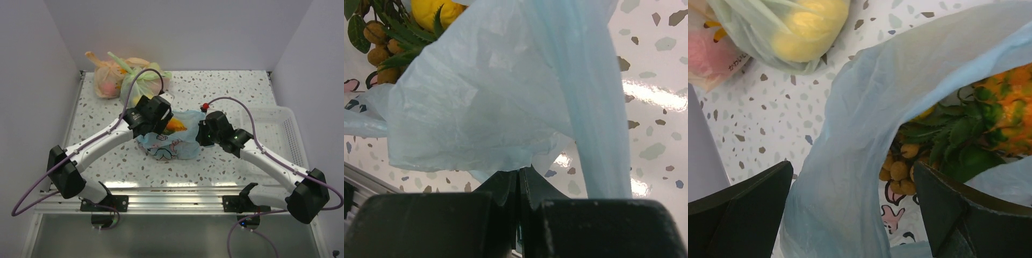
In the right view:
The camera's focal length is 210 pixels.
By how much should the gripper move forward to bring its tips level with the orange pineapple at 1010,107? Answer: I'd say 5.6 centimeters.
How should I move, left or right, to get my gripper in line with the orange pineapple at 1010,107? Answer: The orange pineapple at 1010,107? right.
